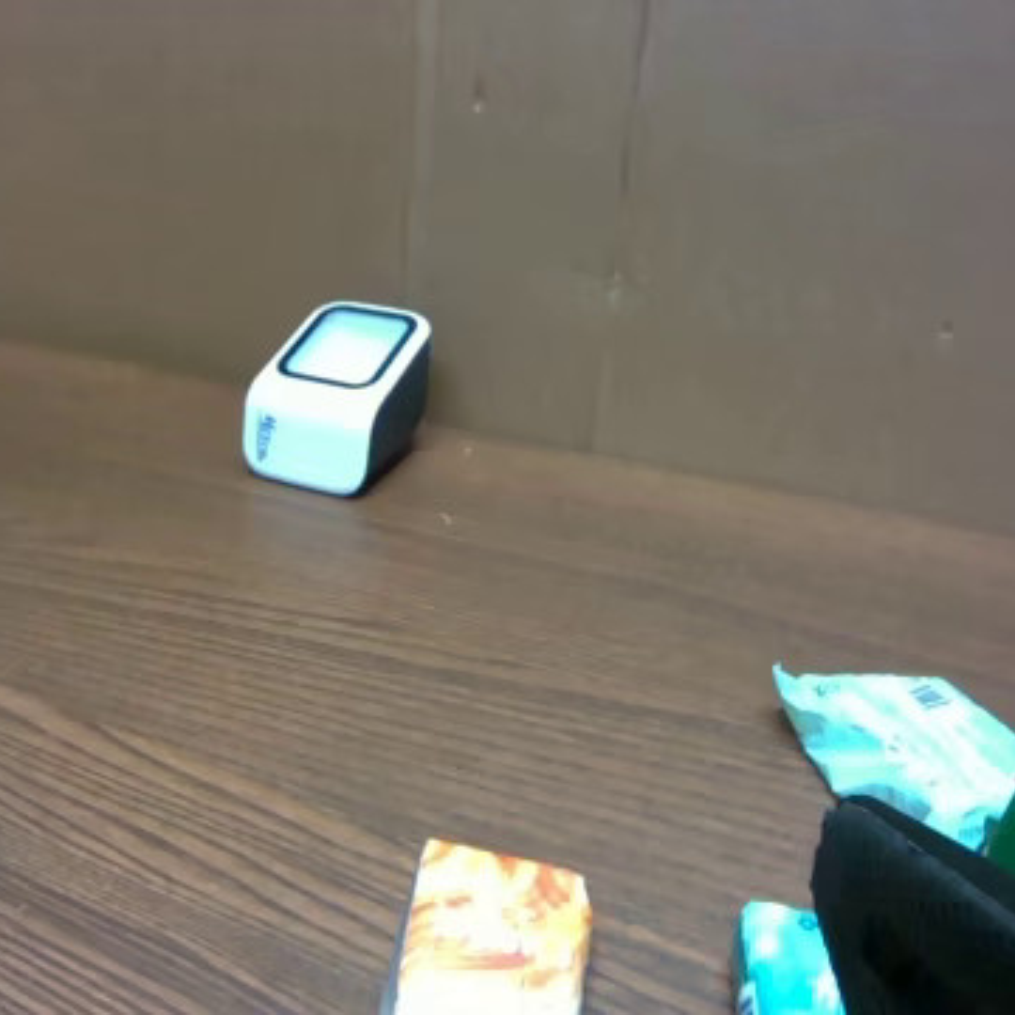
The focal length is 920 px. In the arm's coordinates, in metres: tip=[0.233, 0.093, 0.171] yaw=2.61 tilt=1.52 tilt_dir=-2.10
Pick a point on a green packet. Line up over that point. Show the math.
Green packet: at (779, 954)
Going straight down, the gripper lands: below the image
Offset right in the image ≈ 0.117 m
Offset up in the image ≈ 0.105 m
Image right, in the arm's axes = (cos(yaw), sin(yaw)) = (cos(2.61), sin(2.61)) = (-0.862, 0.507)
Image up, in the arm's axes = (-sin(yaw), cos(yaw)) = (-0.507, -0.862)
Move = offset right · image right + offset up · image up = 0.117 · (-0.862, 0.507) + 0.105 · (-0.507, -0.862) = (-0.154, -0.031) m
Target = tip + move = (0.233, 0.093) + (-0.154, -0.031) = (0.079, 0.062) m
Distance to move = √((-0.154)² + (-0.031)²) = 0.157 m
Already lined up (within 0.02 m)? 0.157 ≥ 0.02, so no
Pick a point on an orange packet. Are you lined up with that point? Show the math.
Orange packet: at (491, 948)
Going straight down, the gripper lands: below the image
Offset right in the image ≈ 0.035 m
Offset up in the image ≈ 0.103 m
Image right, in the arm's axes = (cos(yaw), sin(yaw)) = (cos(2.61), sin(2.61)) = (-0.862, 0.507)
Image up, in the arm's axes = (-sin(yaw), cos(yaw)) = (-0.507, -0.862)
Move = offset right · image right + offset up · image up = 0.035 · (-0.862, 0.507) + 0.103 · (-0.507, -0.862) = (-0.082, -0.071) m
Target = tip + move = (0.233, 0.093) + (-0.082, -0.071) = (0.151, 0.022) m
Distance to move = √((-0.082)² + (-0.071)²) = 0.108 m
Lined up (within 0.02 m)? 0.108 ≥ 0.02, so no
